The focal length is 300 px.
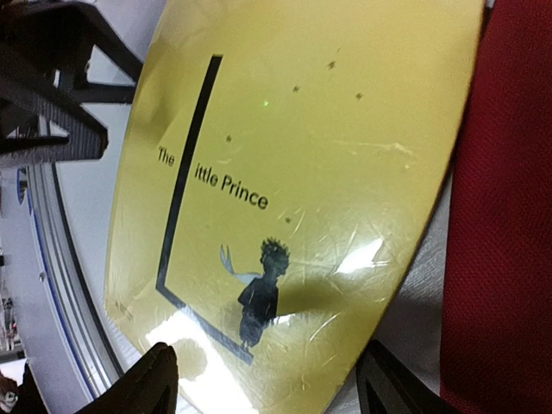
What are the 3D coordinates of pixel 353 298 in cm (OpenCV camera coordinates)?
(2.4, 2.7, 8.2)

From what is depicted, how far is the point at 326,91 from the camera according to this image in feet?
0.276

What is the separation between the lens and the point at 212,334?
0.372ft

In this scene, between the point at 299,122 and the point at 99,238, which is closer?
the point at 299,122

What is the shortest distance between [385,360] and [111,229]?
0.154m

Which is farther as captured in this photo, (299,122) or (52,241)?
(52,241)

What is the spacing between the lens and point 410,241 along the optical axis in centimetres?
7.3

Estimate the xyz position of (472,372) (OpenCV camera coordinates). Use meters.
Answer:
(0.061, 0.049, 0.065)

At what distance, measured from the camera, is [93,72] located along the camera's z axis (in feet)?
0.701

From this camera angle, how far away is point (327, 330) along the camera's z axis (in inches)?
3.41

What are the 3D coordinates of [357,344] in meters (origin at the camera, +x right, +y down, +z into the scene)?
(0.027, 0.042, 0.082)

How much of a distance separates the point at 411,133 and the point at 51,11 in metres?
0.178

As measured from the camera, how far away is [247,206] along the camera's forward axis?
0.101 m

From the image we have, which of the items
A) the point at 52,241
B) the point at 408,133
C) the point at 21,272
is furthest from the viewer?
the point at 21,272

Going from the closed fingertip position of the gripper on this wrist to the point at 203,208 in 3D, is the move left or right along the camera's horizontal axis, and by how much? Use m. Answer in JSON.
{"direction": "left", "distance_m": 0.028}

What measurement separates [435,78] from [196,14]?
0.110 meters

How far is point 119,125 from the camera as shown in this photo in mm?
182

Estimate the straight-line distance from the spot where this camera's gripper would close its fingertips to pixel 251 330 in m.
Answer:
0.014

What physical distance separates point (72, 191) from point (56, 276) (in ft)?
0.295

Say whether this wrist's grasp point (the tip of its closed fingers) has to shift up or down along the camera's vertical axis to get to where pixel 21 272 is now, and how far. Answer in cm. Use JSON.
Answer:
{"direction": "down", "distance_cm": 5.3}

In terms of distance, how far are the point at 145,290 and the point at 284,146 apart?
102mm

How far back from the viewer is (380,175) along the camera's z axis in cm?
7.7

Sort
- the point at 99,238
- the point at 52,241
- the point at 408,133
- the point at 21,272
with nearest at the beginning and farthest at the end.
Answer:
the point at 408,133, the point at 99,238, the point at 52,241, the point at 21,272

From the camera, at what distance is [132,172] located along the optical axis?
5.61 inches

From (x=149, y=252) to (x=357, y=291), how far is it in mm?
99

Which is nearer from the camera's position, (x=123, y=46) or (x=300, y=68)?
(x=300, y=68)

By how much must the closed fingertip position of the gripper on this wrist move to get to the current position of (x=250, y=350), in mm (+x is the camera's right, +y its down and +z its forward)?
(-10, 3, 9)
